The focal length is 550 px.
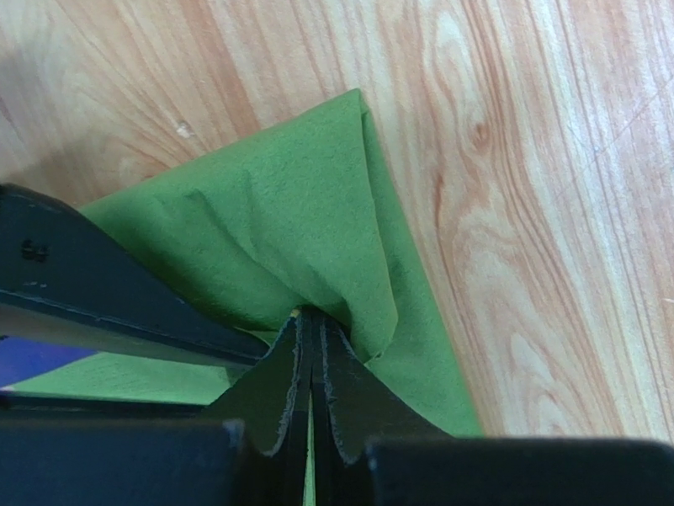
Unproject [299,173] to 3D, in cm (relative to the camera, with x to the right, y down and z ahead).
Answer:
(-0.9, -1.9, 13.2)

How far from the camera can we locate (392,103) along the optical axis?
12.8 centimetres

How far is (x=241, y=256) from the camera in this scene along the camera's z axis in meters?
0.15

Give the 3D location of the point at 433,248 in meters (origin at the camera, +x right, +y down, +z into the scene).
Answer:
(0.024, -0.001, 0.140)

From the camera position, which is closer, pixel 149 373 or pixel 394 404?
pixel 394 404

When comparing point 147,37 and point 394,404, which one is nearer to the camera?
point 394,404

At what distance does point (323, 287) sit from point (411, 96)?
0.05 meters

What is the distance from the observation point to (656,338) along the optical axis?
13.4 centimetres

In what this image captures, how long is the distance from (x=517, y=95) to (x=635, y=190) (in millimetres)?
33

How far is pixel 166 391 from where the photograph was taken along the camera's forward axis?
0.602ft

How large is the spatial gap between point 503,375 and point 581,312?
0.03 meters

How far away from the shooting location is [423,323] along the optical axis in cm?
14.5

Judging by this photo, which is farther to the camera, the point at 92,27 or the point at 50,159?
the point at 50,159

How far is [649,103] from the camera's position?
0.375 ft

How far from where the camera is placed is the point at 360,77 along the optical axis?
0.420ft

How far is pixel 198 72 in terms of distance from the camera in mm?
138

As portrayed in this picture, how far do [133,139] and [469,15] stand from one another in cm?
9.4

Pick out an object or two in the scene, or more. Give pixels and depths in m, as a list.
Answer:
- folded green napkin (301, 215): 0.134 m
